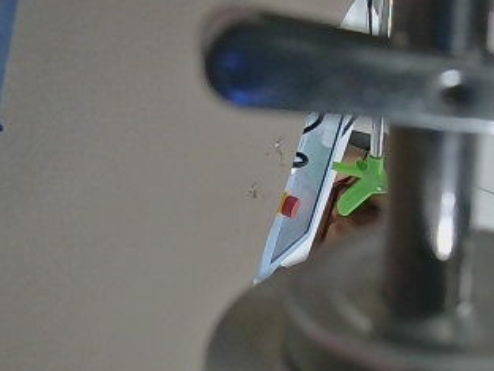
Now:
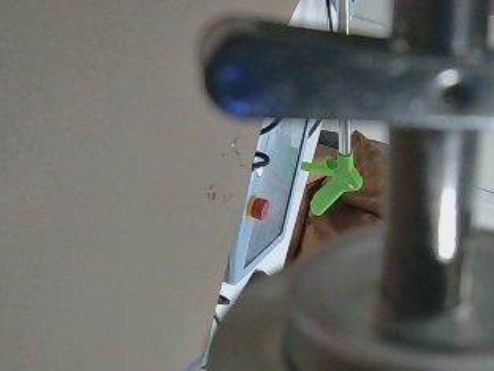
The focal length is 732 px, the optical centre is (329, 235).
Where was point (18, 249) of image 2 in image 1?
[76, 240]
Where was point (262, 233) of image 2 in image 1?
[289, 231]
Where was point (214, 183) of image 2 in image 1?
[256, 181]
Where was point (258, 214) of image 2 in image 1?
[289, 212]
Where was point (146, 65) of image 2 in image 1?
hidden
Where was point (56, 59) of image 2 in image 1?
[127, 57]
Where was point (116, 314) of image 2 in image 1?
[156, 306]
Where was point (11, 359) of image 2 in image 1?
[59, 345]
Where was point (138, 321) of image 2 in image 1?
[175, 313]
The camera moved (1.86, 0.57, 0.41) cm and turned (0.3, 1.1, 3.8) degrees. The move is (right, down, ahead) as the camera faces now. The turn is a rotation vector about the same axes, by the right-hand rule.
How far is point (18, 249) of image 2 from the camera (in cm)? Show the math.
Same point in image 1: (76, 240)
Lens distortion: small
Corrected for the turn = (76, 240) rotated by (-0.3, -1.1, -3.8) degrees = (61, 261)
Parallax in x = 61 - 18 = 43 px
Pixels from centre = 61 - 329 = -268 px
Depth = (focal length · move right - pixels from centre · move ahead) / parallax = (732 · 1.86 - (-268) · 0.41) / 43 = (1361.52 - (-109.88)) / 43 = 1471.4 / 43 = 34.2 cm
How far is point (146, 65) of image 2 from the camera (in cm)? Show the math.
Same point in image 1: hidden, so can't triangulate
Depth ≈ 40.2 cm
